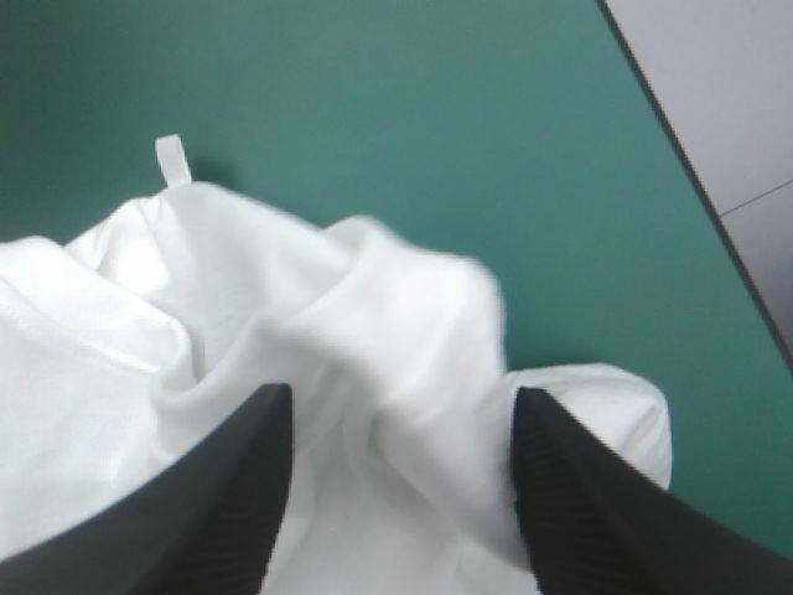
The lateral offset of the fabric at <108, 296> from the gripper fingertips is 8.4 centimeters left.
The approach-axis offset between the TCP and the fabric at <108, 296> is 6.0 centimeters.
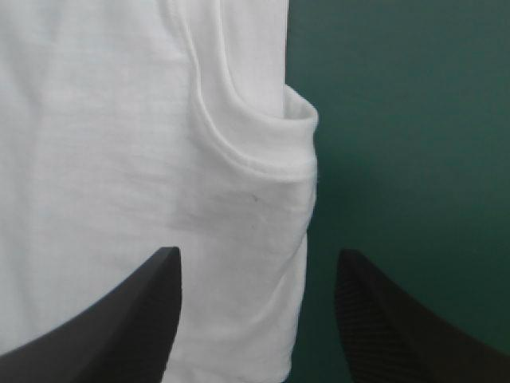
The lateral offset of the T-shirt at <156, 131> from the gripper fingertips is 4.9 centimeters left.
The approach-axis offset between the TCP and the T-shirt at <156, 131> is 8.2 centimeters.
